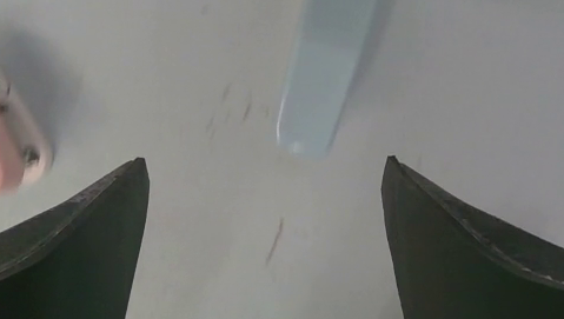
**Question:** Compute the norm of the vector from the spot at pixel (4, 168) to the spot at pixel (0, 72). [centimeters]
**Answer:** approximately 5.7 cm

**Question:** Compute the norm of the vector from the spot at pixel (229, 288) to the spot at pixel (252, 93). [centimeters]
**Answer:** approximately 10.7 cm

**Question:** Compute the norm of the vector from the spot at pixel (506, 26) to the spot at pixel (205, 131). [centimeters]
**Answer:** approximately 15.3 cm

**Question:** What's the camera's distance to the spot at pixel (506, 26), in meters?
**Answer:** approximately 0.235 m

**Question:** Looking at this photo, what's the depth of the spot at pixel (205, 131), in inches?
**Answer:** approximately 10.1 in

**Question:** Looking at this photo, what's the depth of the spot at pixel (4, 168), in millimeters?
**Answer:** approximately 226 mm

